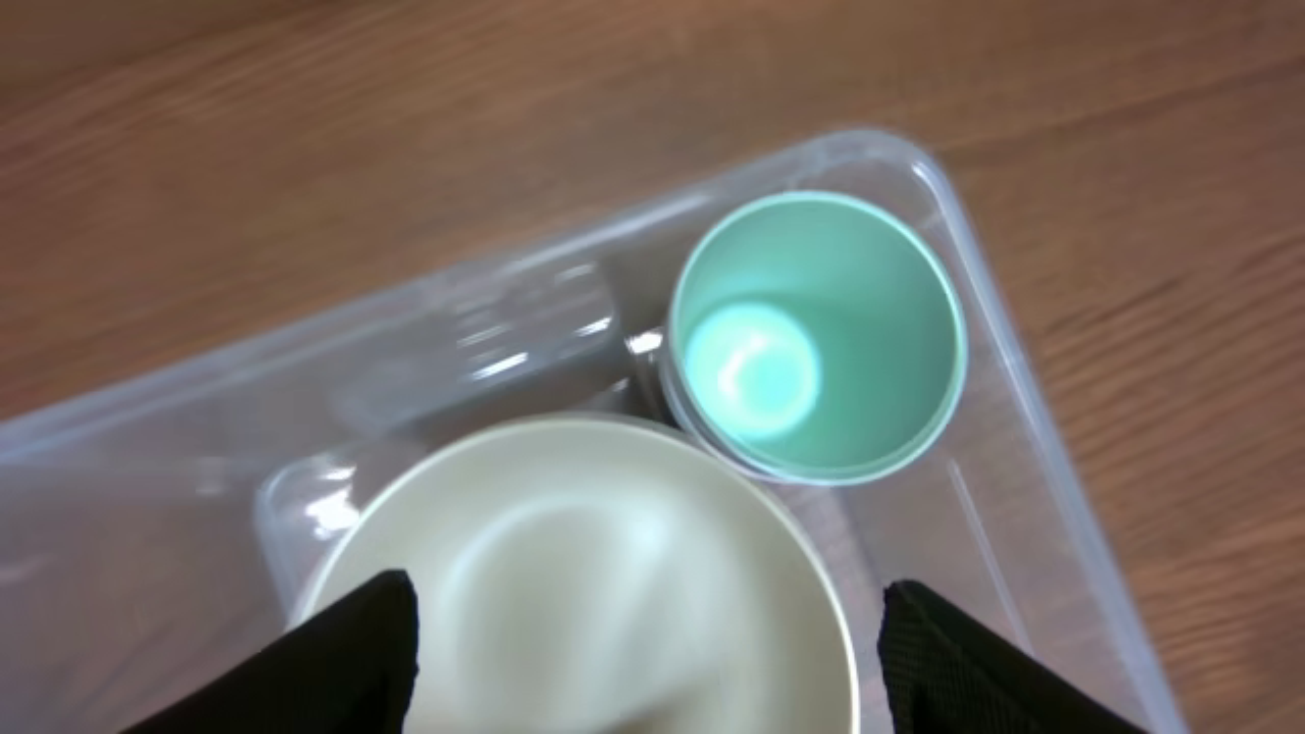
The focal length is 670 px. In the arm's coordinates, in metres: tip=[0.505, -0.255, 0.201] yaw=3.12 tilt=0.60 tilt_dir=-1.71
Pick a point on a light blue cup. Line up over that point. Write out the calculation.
Light blue cup: pixel (781, 325)
Where the gripper would land: (619, 516)
Offset right in the picture ≈ 0.058 m
Offset up in the picture ≈ 0.069 m
Picture right, in the arm's axes = (cos(yaw), sin(yaw)) = (cos(3.12), sin(3.12)) = (-1.000, 0.022)
Picture up, in the arm's axes = (-sin(yaw), cos(yaw)) = (-0.022, -1.000)
Move = offset right × picture right + offset up × picture up = 0.058 × (-1.000, 0.022) + 0.069 × (-0.022, -1.000) = (-0.060, -0.068) m
New position = tip + move = (0.505, -0.255) + (-0.060, -0.068) = (0.445, -0.323) m
Length of the move = √((-0.060)² + (-0.068)²) = 0.091 m
Lined up to begin with (within 0.02 m)? 0.091 ≥ 0.02, so no
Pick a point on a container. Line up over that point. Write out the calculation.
Container: pixel (188, 480)
Where the gripper would land: (619, 516)
Offset right in the picture ≈ -0.178 m
Offset up in the picture ≈ 0.010 m
Picture right, in the arm's axes = (cos(yaw), sin(yaw)) = (cos(3.12), sin(3.12)) = (-1.000, 0.022)
Picture up, in the arm's axes = (-sin(yaw), cos(yaw)) = (-0.022, -1.000)
Move = offset right × picture right + offset up × picture up = -0.178 × (-1.000, 0.022) + 0.010 × (-0.022, -1.000) = (0.178, -0.014) m
New position = tip + move = (0.505, -0.255) + (0.178, -0.014) = (0.683, -0.269) m
Length of the move = √(0.178² + (-0.014)²) = 0.179 m
Lined up to begin with (within 0.02 m)? 0.179 ≥ 0.02, so no
